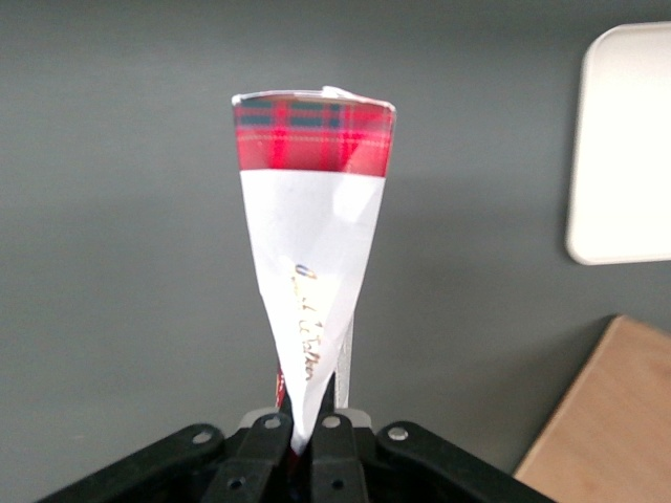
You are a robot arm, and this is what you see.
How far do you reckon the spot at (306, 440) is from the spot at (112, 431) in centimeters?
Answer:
Around 56.5 cm.
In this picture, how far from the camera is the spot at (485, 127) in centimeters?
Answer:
Around 46.3 cm.
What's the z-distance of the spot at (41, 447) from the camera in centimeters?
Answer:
Around 56.2 cm.
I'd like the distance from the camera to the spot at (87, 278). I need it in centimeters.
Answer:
Around 49.7 cm.
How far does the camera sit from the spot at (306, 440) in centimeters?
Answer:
Around 11.9 cm.
